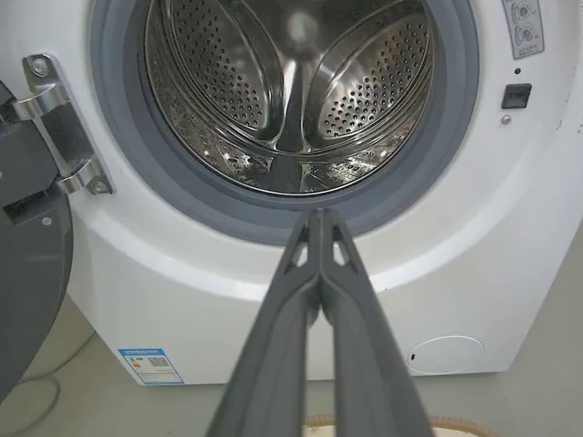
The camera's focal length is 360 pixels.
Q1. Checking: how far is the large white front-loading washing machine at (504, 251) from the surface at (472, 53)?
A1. 22.5 centimetres

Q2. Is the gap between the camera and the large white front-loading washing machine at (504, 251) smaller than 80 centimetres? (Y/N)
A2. Y

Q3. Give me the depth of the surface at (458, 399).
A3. 55.5 centimetres

